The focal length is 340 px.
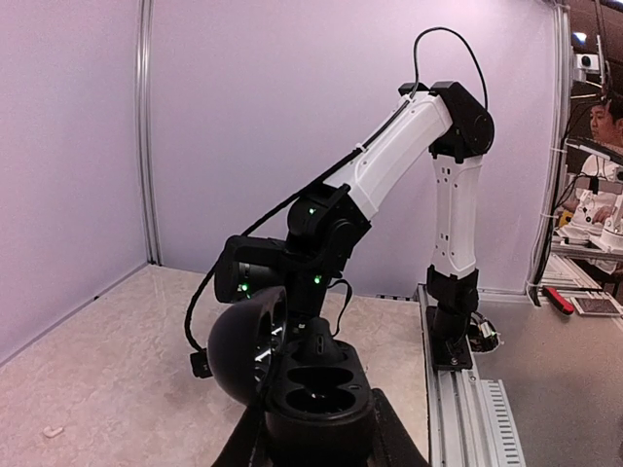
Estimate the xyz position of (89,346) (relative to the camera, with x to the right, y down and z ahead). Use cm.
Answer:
(-41.1, 20.7, 51.8)

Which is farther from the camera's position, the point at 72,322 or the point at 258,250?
the point at 72,322

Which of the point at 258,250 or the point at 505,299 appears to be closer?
the point at 258,250

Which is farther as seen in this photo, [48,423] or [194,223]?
[194,223]

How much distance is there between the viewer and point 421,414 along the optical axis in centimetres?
41.9

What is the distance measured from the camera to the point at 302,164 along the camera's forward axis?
2.561ft

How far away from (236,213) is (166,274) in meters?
0.239

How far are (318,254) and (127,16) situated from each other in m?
0.820

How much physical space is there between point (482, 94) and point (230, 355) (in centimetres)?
77.1

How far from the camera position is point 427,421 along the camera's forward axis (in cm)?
40.8

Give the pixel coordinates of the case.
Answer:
(316, 389)

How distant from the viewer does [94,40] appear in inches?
23.44

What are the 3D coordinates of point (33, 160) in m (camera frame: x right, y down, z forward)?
(-0.549, -0.146, 0.510)

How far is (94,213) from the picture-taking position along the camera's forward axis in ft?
2.312

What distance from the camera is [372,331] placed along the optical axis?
0.626 metres

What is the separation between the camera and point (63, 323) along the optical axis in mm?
569

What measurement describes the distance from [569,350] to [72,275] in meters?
1.061

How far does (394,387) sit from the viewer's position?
0.477 metres
